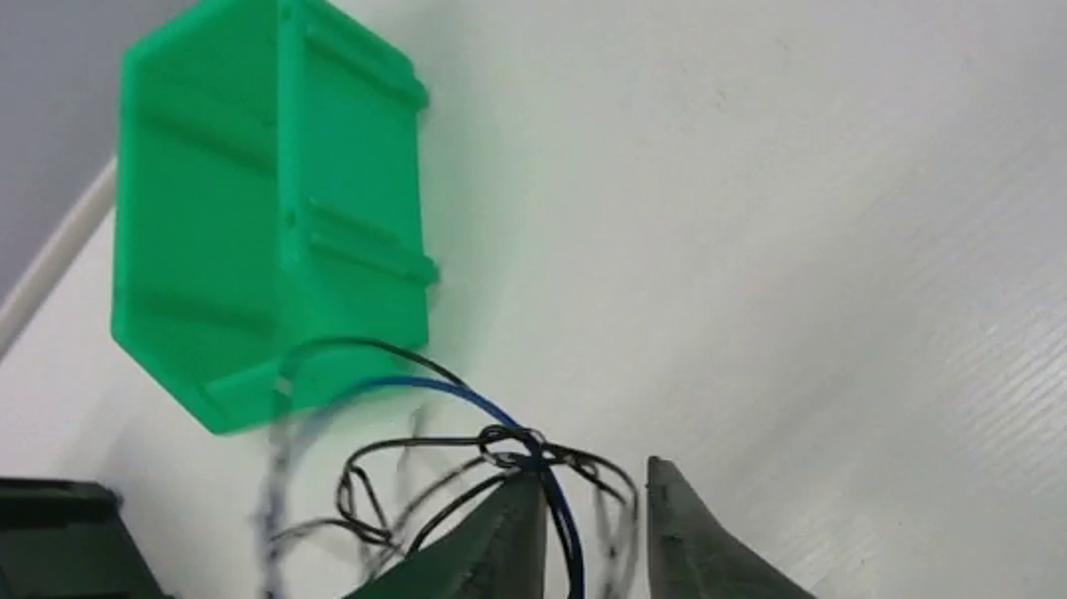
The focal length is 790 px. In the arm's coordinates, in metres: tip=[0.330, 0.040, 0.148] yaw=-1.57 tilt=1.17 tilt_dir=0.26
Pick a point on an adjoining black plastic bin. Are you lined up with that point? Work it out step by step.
Adjoining black plastic bin: pixel (60, 554)
Spot straight below the gripper: (809, 514)
Gap right in the picture ≈ -0.367 m
Gap up in the picture ≈ -0.008 m
Picture right, in the arm's axes = (cos(yaw), sin(yaw)) = (cos(-1.57), sin(-1.57)) = (0.001, -1.000)
Picture up, in the arm's axes = (-sin(yaw), cos(yaw)) = (1.000, 0.001)
Move = gap right * picture right + gap up * picture up = -0.367 * (0.001, -1.000) + (-0.008) * (1.000, 0.001) = (-0.008, 0.367) m
Target = tip + move = (0.330, 0.040) + (-0.008, 0.367) = (0.322, 0.407) m
Length of the move = sqrt((-0.008)^2 + 0.367^2) = 0.367 m
Lined up (within 0.02 m)? 0.367 >= 0.02, so no
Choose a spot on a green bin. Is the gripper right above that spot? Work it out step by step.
Green bin: pixel (264, 262)
Spot straight below the gripper: (809, 514)
Gap right in the picture ≈ -0.265 m
Gap up in the picture ≈ 0.135 m
Picture right, in the arm's axes = (cos(yaw), sin(yaw)) = (cos(-1.57), sin(-1.57)) = (0.001, -1.000)
Picture up, in the arm's axes = (-sin(yaw), cos(yaw)) = (1.000, 0.001)
Move = gap right * picture right + gap up * picture up = -0.265 * (0.001, -1.000) + 0.135 * (1.000, 0.001) = (0.135, 0.265) m
Target = tip + move = (0.330, 0.040) + (0.135, 0.265) = (0.465, 0.305) m
Length of the move = sqrt(0.135^2 + 0.265^2) = 0.297 m
Lined up (within 0.02 m)? 0.297 >= 0.02, so no
